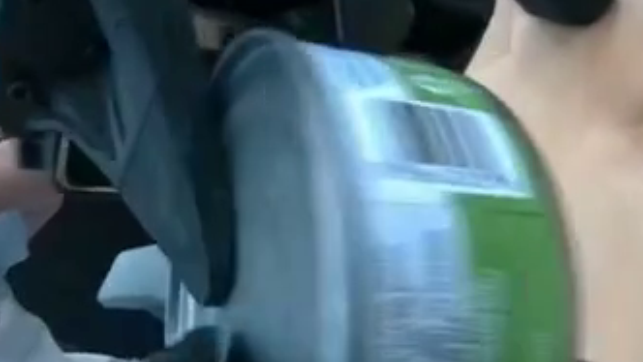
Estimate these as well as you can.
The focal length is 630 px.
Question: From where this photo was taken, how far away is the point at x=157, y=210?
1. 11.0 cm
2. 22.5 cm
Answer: 1. 11.0 cm

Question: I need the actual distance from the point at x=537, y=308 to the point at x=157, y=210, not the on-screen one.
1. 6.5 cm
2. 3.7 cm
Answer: 1. 6.5 cm

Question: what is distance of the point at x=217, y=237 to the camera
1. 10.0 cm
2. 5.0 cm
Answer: 1. 10.0 cm

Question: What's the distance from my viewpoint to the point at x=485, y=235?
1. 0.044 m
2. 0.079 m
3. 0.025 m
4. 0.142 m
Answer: 2. 0.079 m

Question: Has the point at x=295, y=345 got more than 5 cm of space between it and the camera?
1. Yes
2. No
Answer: 1. Yes

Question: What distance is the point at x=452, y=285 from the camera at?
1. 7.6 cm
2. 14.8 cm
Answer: 1. 7.6 cm

